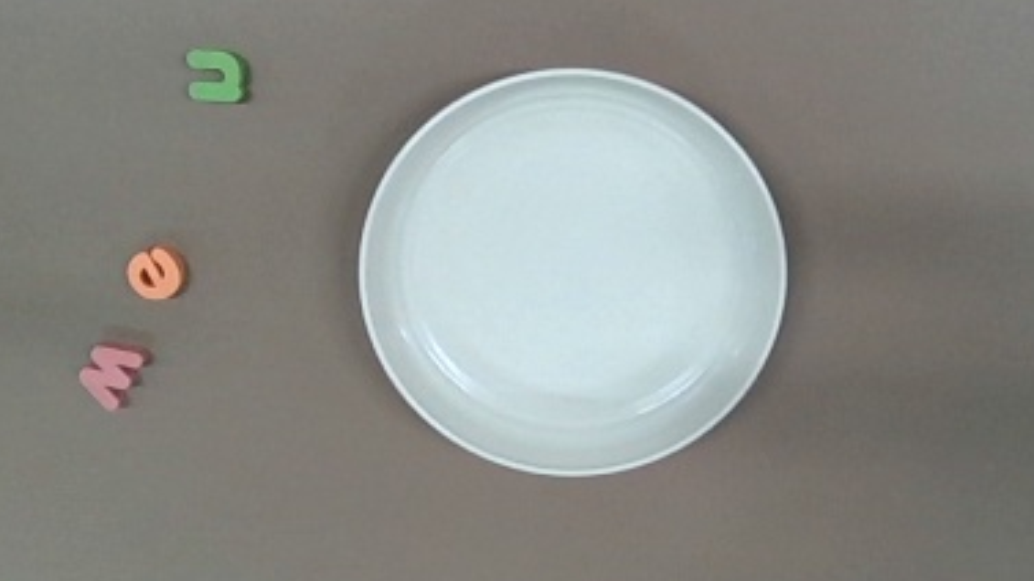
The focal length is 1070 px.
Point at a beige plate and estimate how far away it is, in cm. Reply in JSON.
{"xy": [571, 272], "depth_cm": 51.2}
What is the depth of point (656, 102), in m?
0.477
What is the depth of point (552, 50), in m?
0.488
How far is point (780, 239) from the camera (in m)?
0.489
